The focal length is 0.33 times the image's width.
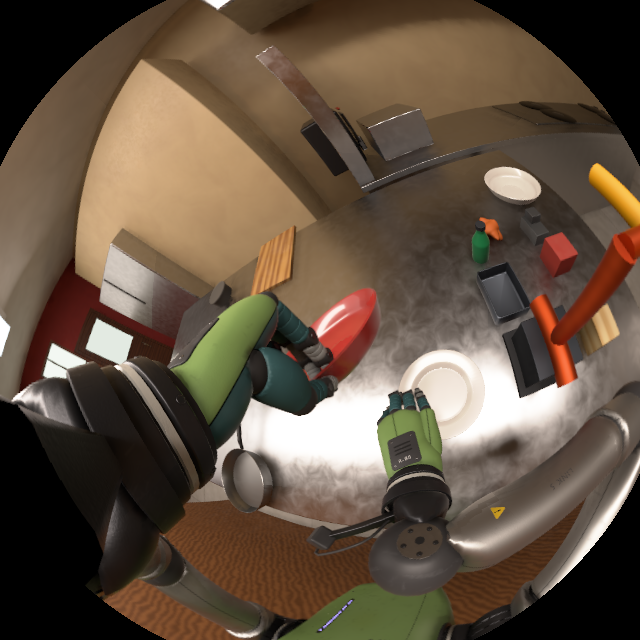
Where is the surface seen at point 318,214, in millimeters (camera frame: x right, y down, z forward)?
(-12, -843, 1568)

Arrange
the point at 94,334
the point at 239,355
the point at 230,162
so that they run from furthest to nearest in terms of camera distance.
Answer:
1. the point at 94,334
2. the point at 230,162
3. the point at 239,355

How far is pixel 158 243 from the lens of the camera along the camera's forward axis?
149.4cm

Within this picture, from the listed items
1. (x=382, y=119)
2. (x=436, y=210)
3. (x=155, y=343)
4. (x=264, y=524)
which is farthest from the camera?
(x=155, y=343)

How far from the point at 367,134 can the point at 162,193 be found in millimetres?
1515

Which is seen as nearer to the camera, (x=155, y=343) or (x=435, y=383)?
(x=435, y=383)

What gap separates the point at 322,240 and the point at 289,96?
1.37 meters

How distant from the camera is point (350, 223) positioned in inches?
38.72

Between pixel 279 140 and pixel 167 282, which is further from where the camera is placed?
pixel 167 282

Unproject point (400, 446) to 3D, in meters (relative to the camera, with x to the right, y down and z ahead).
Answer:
(0.087, 0.136, 0.191)

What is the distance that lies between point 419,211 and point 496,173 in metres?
0.45

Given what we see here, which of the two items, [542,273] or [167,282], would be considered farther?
[167,282]

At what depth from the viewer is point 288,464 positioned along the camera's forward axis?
629 millimetres

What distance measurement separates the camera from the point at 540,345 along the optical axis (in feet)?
0.92

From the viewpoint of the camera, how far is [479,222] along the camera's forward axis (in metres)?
0.44

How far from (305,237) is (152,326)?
8.748 ft

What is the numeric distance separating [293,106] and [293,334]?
1.97m

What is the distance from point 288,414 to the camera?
72.4cm

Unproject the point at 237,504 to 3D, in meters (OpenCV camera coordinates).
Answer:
(-0.340, 0.760, 0.602)

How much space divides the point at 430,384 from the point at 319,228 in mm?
964

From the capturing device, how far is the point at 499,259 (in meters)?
0.50

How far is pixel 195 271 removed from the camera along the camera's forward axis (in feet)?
6.16

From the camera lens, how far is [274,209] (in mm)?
1388
